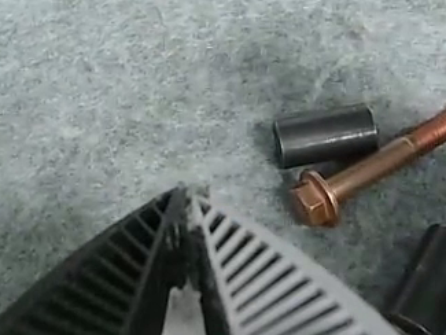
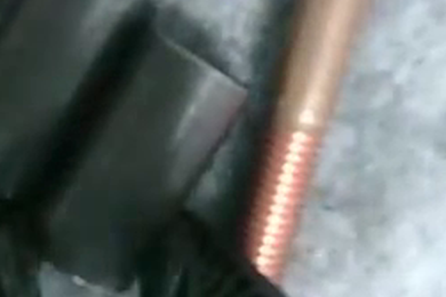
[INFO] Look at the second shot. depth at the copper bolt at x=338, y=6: 4.6in.
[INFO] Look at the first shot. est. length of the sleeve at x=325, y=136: 1.3in.
